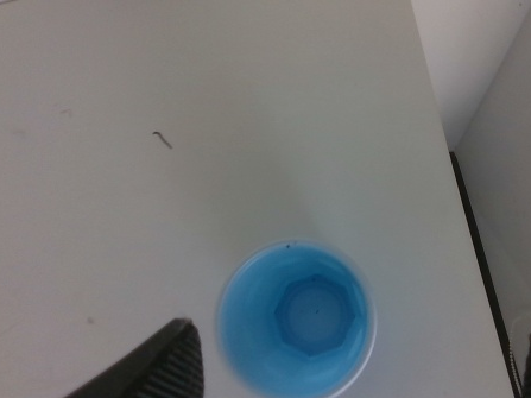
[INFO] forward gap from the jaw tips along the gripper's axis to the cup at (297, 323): 0.169 m
